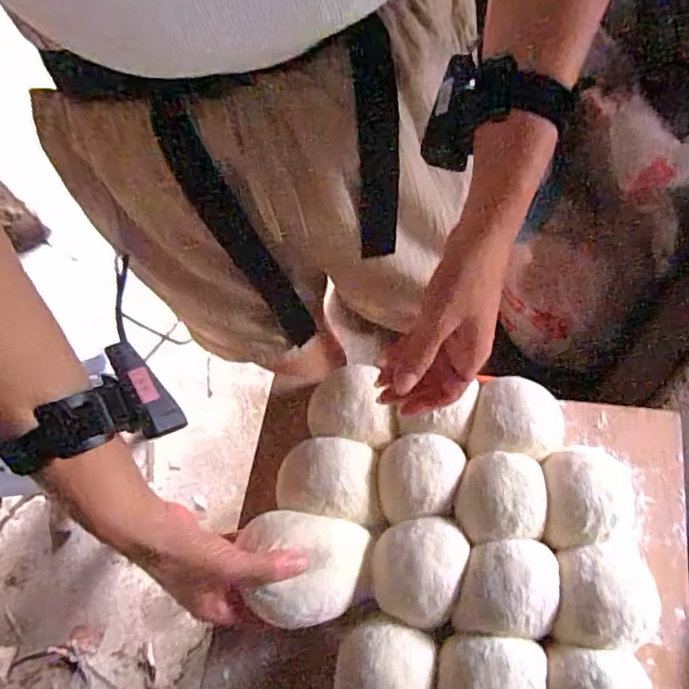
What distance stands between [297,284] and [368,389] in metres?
0.141

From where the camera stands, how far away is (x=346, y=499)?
44.6cm

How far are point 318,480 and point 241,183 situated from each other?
241 millimetres

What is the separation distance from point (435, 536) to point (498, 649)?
0.098 metres

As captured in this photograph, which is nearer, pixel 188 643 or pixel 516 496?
pixel 516 496

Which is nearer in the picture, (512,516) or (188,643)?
(512,516)

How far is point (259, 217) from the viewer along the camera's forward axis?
48.9 centimetres

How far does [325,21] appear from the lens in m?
0.308

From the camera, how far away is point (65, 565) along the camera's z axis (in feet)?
4.063

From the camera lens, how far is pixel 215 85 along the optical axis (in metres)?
0.417

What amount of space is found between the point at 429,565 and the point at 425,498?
0.056m

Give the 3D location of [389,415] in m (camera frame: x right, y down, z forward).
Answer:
(0.043, 0.067, 0.494)

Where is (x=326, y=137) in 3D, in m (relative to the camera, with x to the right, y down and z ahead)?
(-0.008, -0.150, 0.443)

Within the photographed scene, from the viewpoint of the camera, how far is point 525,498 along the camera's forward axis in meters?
0.419

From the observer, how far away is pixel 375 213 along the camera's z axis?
0.498 metres

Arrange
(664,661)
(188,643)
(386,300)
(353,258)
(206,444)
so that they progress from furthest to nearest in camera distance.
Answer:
(206,444) > (188,643) > (386,300) > (353,258) > (664,661)

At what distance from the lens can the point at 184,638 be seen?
3.659 feet

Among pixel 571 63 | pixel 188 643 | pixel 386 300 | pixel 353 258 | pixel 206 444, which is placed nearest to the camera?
pixel 571 63

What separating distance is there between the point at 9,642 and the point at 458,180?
129.9 cm

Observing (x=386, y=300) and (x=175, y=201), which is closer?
(x=175, y=201)

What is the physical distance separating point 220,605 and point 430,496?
0.183 metres

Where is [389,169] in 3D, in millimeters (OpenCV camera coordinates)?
(41, -138, 468)

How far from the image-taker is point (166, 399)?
0.420 metres
